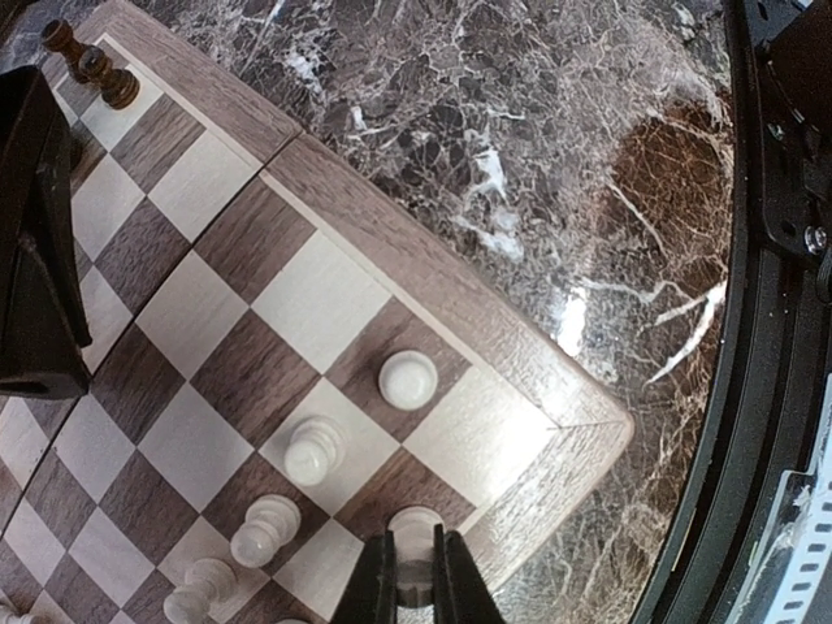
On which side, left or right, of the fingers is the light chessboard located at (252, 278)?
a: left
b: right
a
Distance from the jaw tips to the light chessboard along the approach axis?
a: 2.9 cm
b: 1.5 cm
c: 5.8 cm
c
